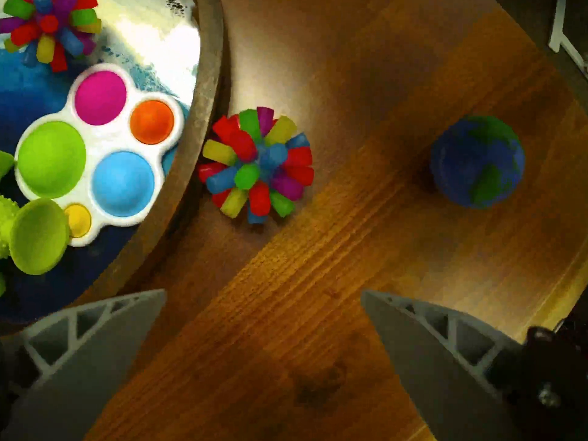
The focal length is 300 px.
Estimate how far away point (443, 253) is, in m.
0.23
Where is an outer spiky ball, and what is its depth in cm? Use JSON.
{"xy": [256, 163], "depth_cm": 17.4}
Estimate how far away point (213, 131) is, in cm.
19.3
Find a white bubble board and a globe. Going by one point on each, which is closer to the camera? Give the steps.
White bubble board: at (99, 150), depth ≈ 21.1 cm
Globe: at (477, 163), depth ≈ 17.4 cm
Comparison: 17.4 < 21.1
Answer: globe
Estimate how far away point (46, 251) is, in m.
0.19
